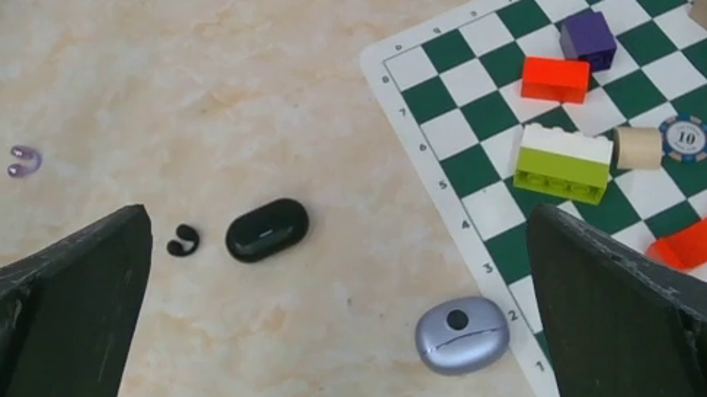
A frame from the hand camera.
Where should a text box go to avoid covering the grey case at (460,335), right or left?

left

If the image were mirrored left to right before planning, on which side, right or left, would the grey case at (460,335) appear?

left

